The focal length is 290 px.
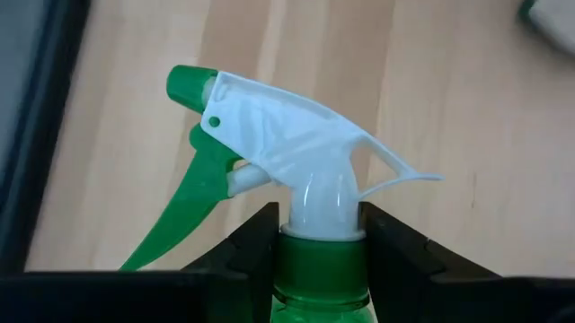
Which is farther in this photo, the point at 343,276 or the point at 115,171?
the point at 115,171

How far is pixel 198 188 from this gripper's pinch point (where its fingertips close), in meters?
0.05

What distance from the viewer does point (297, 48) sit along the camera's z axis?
220 millimetres

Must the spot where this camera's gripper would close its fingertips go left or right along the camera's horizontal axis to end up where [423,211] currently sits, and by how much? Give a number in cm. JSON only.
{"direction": "right", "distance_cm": 8.4}

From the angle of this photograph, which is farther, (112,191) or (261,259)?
(112,191)

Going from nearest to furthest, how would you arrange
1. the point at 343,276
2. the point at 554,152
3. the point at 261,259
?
1. the point at 261,259
2. the point at 343,276
3. the point at 554,152

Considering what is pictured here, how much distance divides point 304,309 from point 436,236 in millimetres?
151

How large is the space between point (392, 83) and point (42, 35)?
27.7 centimetres

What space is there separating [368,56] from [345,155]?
0.475ft

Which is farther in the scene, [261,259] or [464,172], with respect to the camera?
[464,172]

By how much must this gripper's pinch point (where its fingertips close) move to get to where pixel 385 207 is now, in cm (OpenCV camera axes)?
(5.8, 1.2, 9.7)

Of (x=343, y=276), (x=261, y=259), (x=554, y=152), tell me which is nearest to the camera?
(x=261, y=259)

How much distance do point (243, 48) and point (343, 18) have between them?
0.08 metres

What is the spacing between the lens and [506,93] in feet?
0.68

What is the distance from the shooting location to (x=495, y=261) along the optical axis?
197 mm

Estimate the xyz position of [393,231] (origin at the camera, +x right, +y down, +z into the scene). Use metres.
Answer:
(0.029, 0.018, 0.080)

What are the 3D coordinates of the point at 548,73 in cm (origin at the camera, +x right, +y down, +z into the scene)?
(18.4, -6.5, 20.5)

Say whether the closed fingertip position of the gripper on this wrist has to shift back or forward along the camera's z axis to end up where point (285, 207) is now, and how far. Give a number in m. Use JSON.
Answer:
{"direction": "forward", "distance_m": 0.101}

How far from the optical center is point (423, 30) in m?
0.21

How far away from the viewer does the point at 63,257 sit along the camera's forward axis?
0.22m

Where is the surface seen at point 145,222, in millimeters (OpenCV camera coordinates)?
(-109, 43, 217)

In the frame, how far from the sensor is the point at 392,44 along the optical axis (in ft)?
0.70

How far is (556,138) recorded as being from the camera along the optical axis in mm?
201

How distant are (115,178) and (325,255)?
19.7cm

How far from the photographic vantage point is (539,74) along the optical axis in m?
0.20

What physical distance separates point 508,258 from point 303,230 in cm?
18.3

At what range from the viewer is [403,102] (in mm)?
211
